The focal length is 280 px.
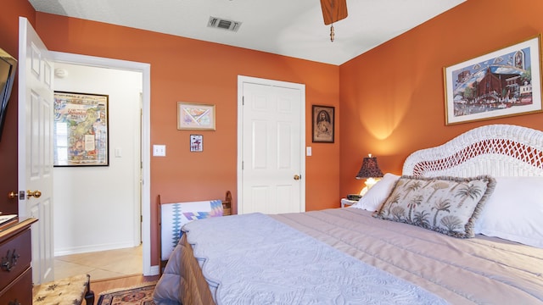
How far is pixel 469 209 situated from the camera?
1596mm

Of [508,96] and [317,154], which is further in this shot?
[317,154]

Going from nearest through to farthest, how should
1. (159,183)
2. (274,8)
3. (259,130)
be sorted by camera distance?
1. (274,8)
2. (159,183)
3. (259,130)

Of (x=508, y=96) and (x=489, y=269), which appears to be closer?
(x=489, y=269)

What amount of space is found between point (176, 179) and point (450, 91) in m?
2.78

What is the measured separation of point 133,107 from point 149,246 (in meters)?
1.89

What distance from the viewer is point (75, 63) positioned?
2.60m

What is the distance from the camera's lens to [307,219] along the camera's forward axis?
2.02 m

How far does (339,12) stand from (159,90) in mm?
2040

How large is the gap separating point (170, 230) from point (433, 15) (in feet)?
10.5

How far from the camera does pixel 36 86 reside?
79.1 inches

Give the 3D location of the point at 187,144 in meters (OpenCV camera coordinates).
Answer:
(-0.91, -0.09, 3.02)

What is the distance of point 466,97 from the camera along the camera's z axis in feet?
7.64

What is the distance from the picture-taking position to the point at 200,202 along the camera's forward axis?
289cm

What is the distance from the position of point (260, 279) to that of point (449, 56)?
2.59 meters

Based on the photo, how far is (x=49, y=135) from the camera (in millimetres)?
2314

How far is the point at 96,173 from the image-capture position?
3506 mm

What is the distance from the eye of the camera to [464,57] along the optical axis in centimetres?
235

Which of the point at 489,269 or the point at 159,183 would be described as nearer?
the point at 489,269

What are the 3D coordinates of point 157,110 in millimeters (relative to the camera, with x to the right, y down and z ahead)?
(-1193, -439, 2887)

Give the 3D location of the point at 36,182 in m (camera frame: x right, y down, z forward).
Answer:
(-1.69, 0.22, 1.99)

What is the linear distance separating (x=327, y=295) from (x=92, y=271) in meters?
2.98

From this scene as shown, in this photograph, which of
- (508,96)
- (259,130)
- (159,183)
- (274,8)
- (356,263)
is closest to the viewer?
(356,263)
